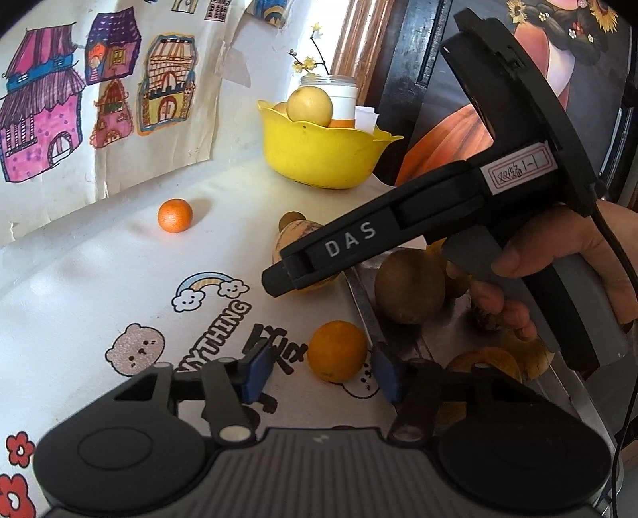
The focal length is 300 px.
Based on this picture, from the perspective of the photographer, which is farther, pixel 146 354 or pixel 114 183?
pixel 114 183

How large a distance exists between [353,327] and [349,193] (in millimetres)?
297

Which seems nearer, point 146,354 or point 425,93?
point 146,354

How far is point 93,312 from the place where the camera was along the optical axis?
0.492 ft

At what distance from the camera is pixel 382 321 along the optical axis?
216 millimetres

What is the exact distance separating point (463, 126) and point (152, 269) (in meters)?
0.735

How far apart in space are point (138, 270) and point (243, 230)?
111 millimetres

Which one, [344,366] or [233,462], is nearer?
[233,462]

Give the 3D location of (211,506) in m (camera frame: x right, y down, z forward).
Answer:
(-0.019, 0.040, 0.038)

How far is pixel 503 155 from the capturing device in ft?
0.291

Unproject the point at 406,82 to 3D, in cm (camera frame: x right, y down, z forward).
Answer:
(20.7, -47.1, 58.3)

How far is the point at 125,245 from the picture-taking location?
21.0 cm

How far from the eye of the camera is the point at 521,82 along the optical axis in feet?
0.219

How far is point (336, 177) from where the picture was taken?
377 mm

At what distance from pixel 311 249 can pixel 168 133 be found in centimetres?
23.7

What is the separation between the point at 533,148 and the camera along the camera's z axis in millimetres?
80

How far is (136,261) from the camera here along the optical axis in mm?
199

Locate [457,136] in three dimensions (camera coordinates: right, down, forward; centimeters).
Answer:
(34.1, -35.4, 62.8)

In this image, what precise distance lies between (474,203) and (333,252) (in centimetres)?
5.9

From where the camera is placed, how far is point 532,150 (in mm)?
81

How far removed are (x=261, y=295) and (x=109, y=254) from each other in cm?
13.5

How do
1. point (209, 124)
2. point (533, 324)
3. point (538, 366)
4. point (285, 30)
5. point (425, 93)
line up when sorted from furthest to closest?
point (425, 93)
point (285, 30)
point (209, 124)
point (538, 366)
point (533, 324)

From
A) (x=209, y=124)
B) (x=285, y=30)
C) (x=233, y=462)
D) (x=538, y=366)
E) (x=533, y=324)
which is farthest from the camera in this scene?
(x=285, y=30)
